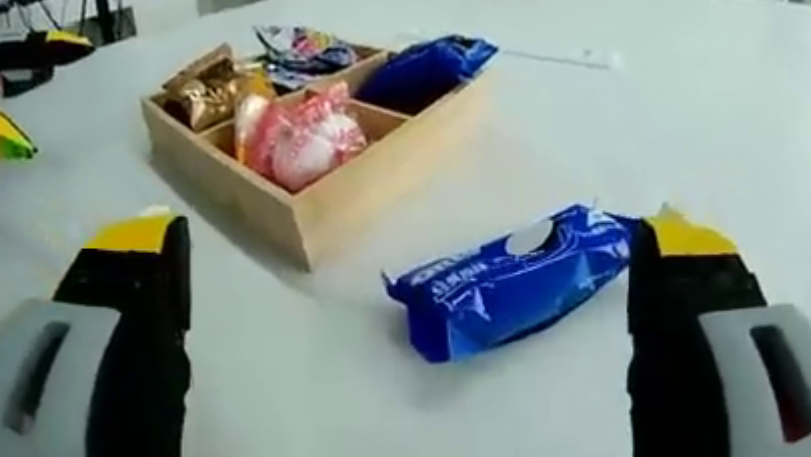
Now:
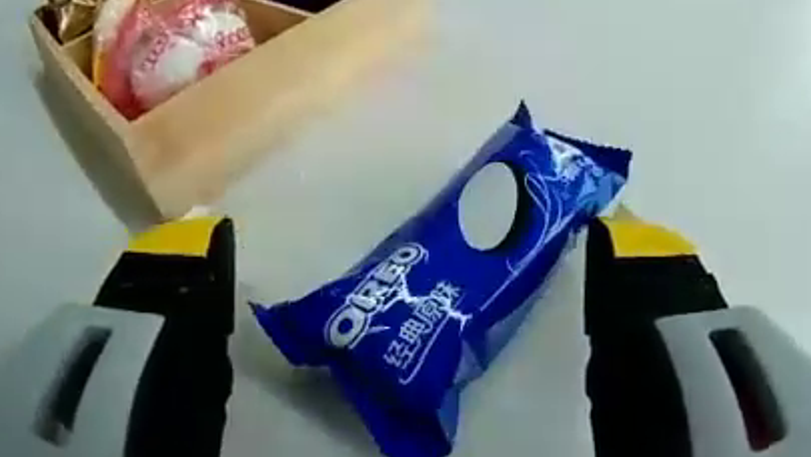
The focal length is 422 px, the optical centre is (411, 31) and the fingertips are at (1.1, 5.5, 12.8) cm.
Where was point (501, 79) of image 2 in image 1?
[552, 163]
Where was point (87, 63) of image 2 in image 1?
[228, 149]
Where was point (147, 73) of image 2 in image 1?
[292, 160]
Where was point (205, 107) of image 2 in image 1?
[341, 187]
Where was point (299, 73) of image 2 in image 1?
[403, 161]
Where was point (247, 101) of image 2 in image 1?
[368, 182]
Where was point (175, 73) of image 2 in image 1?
[314, 161]
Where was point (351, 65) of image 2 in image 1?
[439, 155]
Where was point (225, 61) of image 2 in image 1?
[351, 153]
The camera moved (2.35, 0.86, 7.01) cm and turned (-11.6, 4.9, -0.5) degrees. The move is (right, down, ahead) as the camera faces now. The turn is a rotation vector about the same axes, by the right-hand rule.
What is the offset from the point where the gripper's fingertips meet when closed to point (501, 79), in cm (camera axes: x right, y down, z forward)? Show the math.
Match in image 1: (552, 163)
Lens distortion: small
Without the rotation = (552, 163) rotated by (11.6, -4.9, 0.5) degrees = (507, 73)
Shift in x = 507 - 501 = 6 px, too small to triangulate
Depth ≈ 22.2 cm
Right of the camera ≈ 4.9 cm
Down from the camera ≈ 2.5 cm
From the fingertips = (right, down, depth) - fingertips = (4.9, 2.5, 22.2) - (1.1, 5.5, 12.8) = (3.8, -3.0, 9.4) cm
Would the fingertips close on that exact spot? no
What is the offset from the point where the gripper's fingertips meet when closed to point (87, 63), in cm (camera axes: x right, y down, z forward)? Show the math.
Match in image 1: (228, 149)
Lens distortion: too large to triangulate
Depth ≈ 17.0 cm
Right of the camera ≈ -16.7 cm
Down from the camera ≈ 1.6 cm
From the fingertips = (right, down, depth) - fingertips = (-16.7, 1.6, 17.0) - (1.1, 5.5, 12.8) = (-17.8, -3.9, 4.2) cm
Would the fingertips close on that exact spot? no
